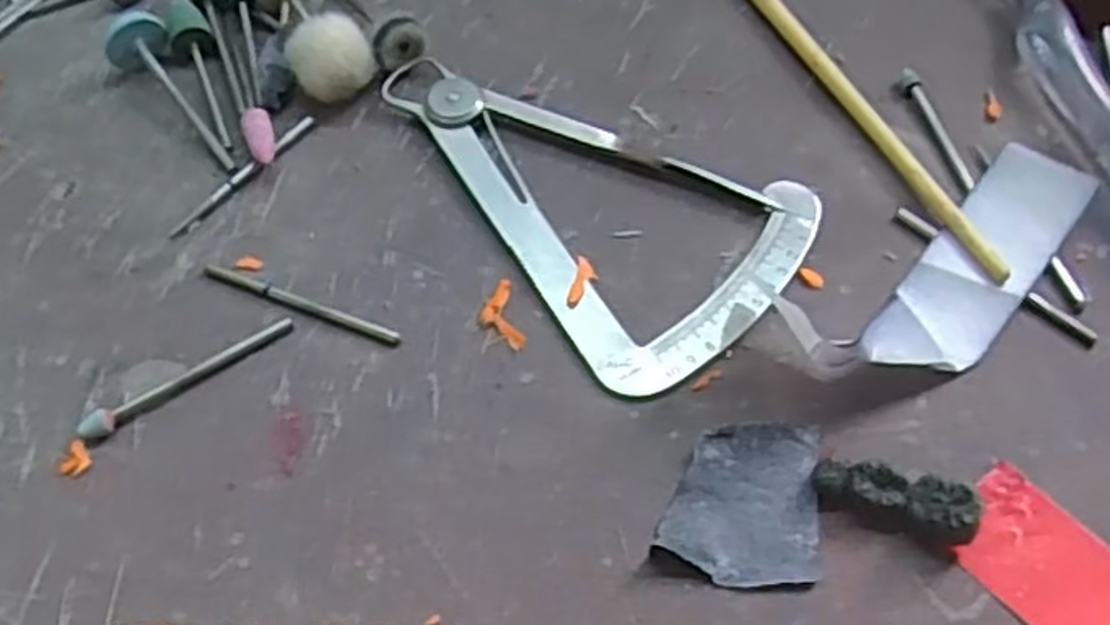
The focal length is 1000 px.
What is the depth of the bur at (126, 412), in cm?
18.9
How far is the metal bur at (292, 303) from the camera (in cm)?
19.8
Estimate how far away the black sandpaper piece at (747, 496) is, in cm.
17.3
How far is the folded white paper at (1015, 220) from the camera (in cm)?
19.1
